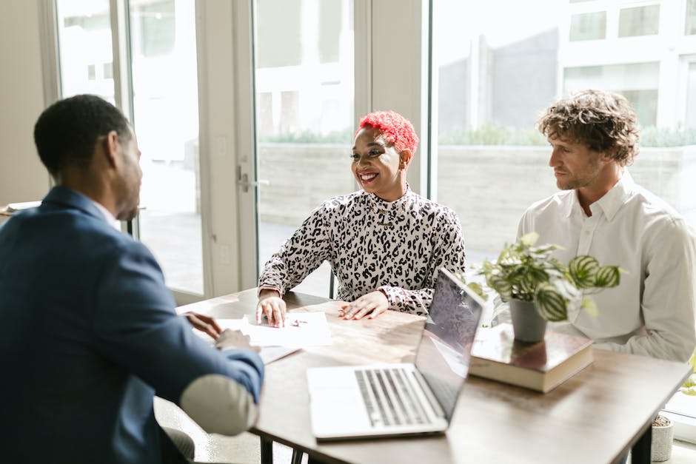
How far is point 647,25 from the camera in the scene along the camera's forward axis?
241cm

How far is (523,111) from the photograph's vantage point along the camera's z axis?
9.66 ft

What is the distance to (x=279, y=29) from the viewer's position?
3.54m

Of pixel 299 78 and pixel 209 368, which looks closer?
pixel 209 368

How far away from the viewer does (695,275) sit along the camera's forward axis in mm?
1716

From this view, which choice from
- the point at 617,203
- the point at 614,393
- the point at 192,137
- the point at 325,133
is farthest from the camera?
the point at 192,137

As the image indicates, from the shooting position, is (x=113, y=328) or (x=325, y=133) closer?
(x=113, y=328)

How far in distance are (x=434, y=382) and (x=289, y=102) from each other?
262cm

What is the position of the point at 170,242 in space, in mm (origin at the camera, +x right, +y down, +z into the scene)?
(-1261, 74, 4562)

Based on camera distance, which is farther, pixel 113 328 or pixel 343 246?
pixel 343 246

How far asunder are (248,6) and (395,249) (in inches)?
83.9

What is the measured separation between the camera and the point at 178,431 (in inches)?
58.9

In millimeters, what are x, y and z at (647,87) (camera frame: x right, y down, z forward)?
(1127, -543, 2414)

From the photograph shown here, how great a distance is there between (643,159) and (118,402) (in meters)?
2.15

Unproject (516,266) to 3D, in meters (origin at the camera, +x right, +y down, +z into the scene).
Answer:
(0.34, 0.07, 1.30)

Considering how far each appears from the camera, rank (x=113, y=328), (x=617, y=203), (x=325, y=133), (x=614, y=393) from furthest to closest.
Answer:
(x=325, y=133), (x=617, y=203), (x=614, y=393), (x=113, y=328)

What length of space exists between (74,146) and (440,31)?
223cm

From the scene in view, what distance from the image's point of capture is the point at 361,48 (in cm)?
309

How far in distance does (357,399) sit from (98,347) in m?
0.47

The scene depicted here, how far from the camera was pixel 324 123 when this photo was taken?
3422 millimetres

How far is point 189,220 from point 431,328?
10.6 ft

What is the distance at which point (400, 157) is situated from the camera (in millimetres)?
2170

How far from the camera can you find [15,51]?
5.25m
